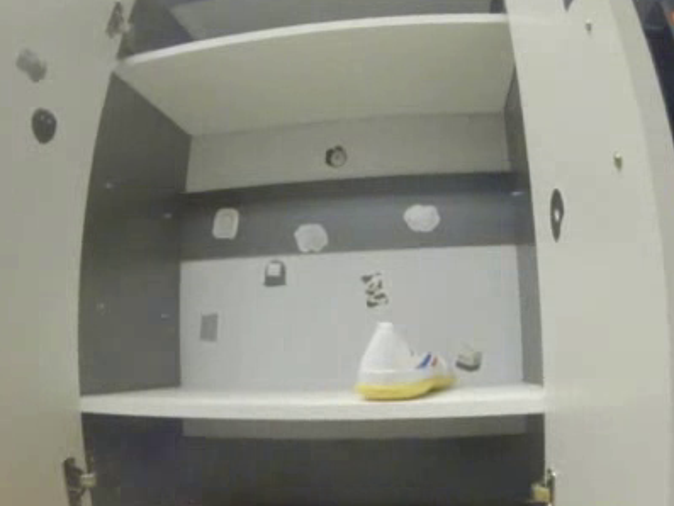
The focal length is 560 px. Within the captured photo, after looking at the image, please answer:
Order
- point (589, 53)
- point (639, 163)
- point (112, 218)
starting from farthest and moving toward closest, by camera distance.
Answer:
point (112, 218)
point (589, 53)
point (639, 163)

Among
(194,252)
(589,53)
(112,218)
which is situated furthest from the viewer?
(194,252)

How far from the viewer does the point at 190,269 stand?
815 millimetres

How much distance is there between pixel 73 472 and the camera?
0.465m

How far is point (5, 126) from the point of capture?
41.8 centimetres

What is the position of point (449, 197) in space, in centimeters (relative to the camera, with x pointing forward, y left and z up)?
(76.7, -15.9, 9.2)

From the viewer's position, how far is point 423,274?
751 mm

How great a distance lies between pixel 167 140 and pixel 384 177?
1.083 feet

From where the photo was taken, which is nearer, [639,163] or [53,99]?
[639,163]

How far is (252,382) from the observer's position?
0.765 meters

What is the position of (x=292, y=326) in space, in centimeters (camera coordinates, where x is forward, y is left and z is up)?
(77.2, 6.5, -11.9)

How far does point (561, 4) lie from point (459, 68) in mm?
350

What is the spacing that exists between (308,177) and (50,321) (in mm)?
458

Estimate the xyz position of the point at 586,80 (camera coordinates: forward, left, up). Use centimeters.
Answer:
(28.2, -14.1, 12.0)

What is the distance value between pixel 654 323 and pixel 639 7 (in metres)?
1.097

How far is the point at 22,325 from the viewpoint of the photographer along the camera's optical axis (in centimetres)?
43.7

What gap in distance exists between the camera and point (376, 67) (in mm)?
659

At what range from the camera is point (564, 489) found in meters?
0.331

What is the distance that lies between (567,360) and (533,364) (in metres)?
0.268

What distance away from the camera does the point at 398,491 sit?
2.188ft

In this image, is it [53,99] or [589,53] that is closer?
[589,53]

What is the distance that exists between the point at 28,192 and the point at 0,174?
0.043 m

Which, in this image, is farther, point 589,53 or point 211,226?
point 211,226
